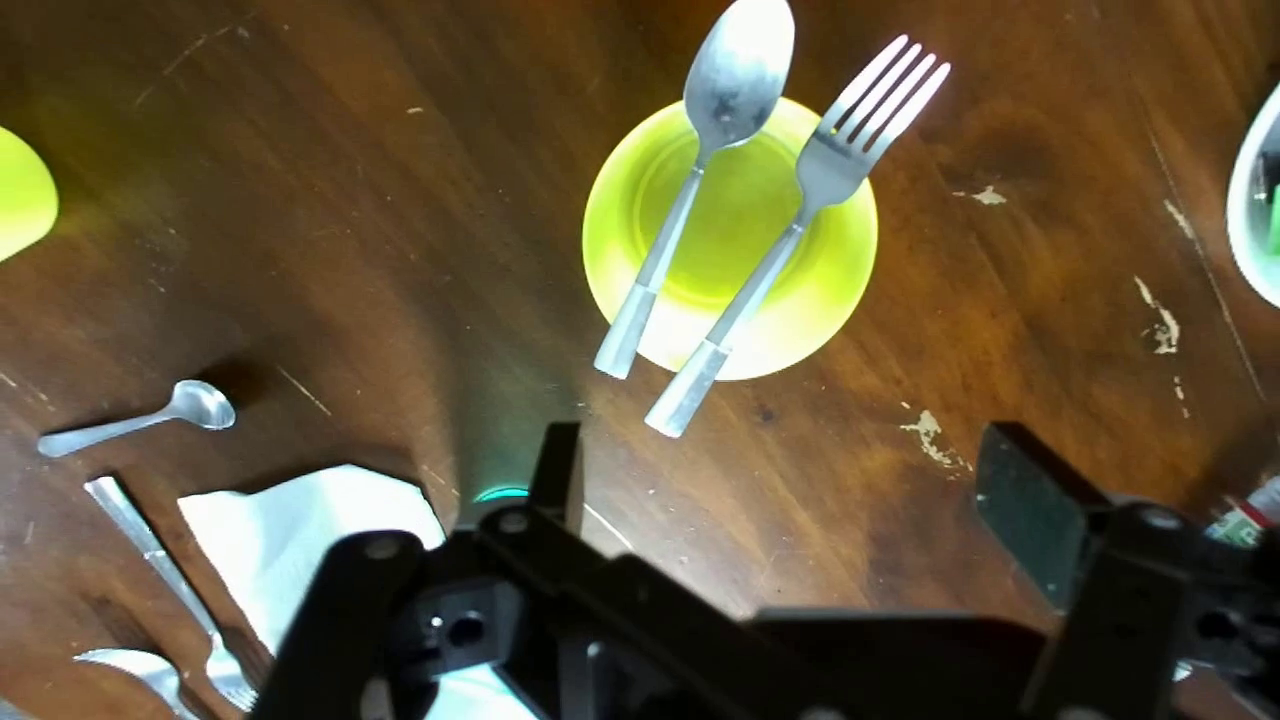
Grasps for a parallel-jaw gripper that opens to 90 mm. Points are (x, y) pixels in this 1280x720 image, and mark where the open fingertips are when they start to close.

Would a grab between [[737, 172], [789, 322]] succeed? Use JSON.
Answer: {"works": true}

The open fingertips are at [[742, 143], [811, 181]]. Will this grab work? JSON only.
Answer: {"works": false, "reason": "finger_hits_object"}

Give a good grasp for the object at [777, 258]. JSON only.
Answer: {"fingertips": [[739, 219], [799, 258]]}

